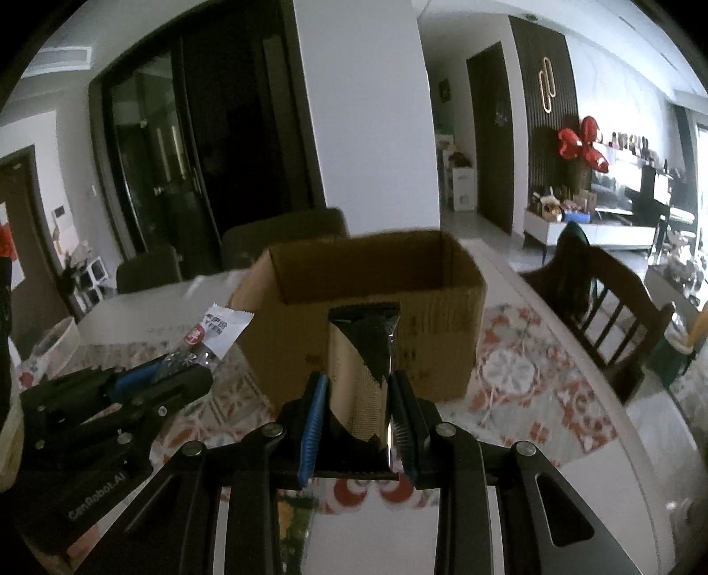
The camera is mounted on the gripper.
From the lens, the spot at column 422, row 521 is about 18.0 cm away.
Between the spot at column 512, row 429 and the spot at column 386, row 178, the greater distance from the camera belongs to the spot at column 386, row 178.
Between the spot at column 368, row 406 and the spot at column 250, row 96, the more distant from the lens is the spot at column 250, row 96.
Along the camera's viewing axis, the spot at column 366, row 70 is 95.6 cm out.
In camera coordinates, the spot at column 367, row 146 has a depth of 118.8 cm.
